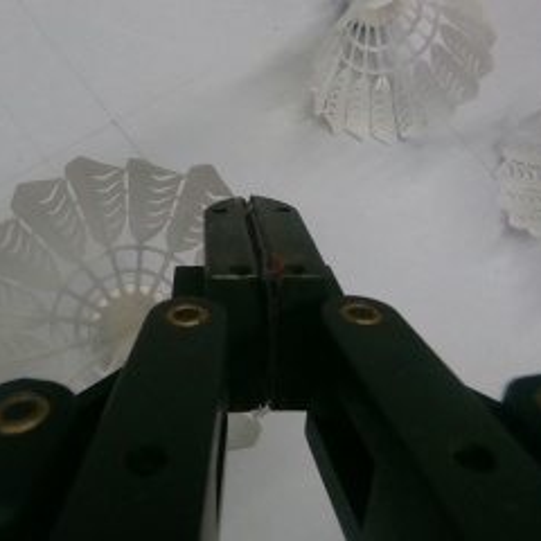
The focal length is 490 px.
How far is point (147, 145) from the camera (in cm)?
18.8
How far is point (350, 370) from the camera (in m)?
0.069
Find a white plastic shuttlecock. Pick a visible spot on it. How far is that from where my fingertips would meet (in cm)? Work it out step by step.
Where the fingertips would meet: pixel (242, 250), depth ≈ 10.8 cm
White plastic shuttlecock: pixel (404, 61), depth ≈ 20.8 cm
Ahead = object depth - fingertip depth = 20.8 - 10.8 = 10.0 cm
Right of the fingertips ≈ 7.4 cm
Down from the fingertips ≈ -8.5 cm
Straight-line distance = √(ahead² + right² + down²) = √(10.0² + 7.4² + (-8.5)²) = 15.1 cm
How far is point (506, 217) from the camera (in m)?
0.206
